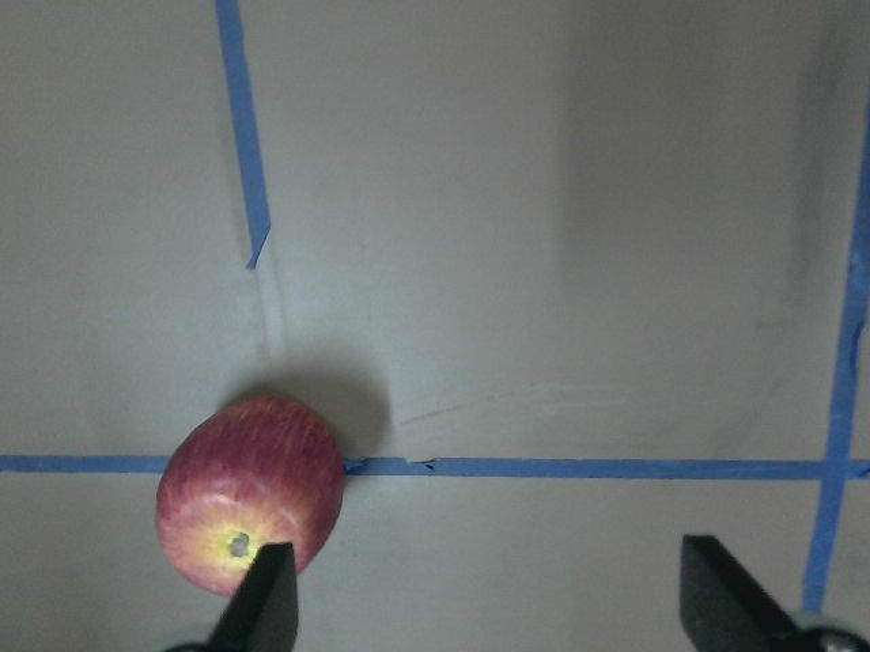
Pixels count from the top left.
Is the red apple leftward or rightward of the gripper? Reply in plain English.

From the hand's current position, the red apple is to the left.

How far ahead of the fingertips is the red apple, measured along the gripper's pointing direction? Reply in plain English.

Moving straight along its axis, the tool tip reaches the level of the red apple after 7.8 centimetres.

